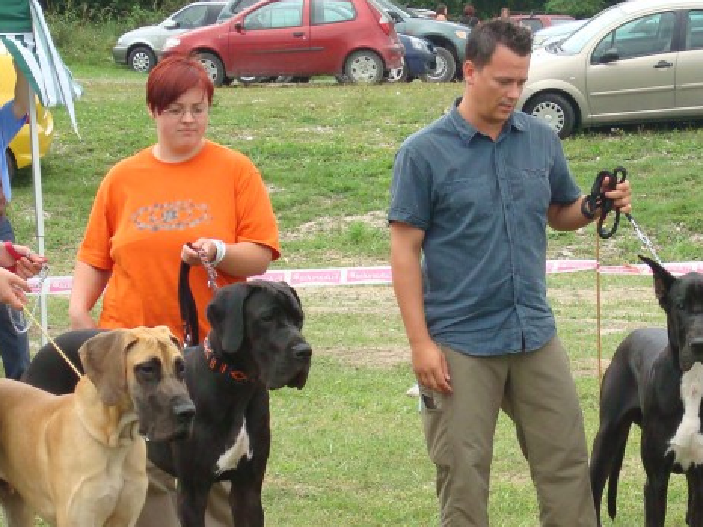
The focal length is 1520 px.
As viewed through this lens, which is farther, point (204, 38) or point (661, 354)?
point (204, 38)

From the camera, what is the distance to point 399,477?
805 centimetres

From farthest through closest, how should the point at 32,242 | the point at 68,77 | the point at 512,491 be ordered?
the point at 32,242 > the point at 68,77 > the point at 512,491

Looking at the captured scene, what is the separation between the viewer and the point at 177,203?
529cm

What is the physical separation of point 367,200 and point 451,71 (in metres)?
10.6

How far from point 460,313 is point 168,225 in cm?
106

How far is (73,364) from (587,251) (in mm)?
11757

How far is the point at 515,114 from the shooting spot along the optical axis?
5.44 metres

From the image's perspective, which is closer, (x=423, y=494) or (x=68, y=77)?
(x=423, y=494)

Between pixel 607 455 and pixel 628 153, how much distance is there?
42.6 ft

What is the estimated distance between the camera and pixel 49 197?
18.1 m

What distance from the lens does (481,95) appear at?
17.3 ft

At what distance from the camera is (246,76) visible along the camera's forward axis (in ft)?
87.2

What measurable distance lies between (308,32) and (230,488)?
69.1 feet

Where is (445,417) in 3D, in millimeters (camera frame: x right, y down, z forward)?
(336, 549, 5399)

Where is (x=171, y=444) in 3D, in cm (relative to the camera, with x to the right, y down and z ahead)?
(-61, 61, 517)

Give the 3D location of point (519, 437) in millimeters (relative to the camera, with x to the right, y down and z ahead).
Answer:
(623, 643, 5584)

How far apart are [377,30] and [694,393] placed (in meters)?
21.2

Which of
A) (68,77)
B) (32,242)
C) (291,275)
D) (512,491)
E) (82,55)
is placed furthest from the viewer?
(82,55)

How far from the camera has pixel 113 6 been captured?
40249 millimetres

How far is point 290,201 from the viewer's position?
18.0 m

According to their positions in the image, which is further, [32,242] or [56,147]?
[56,147]

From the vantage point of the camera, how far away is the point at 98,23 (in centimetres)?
3861
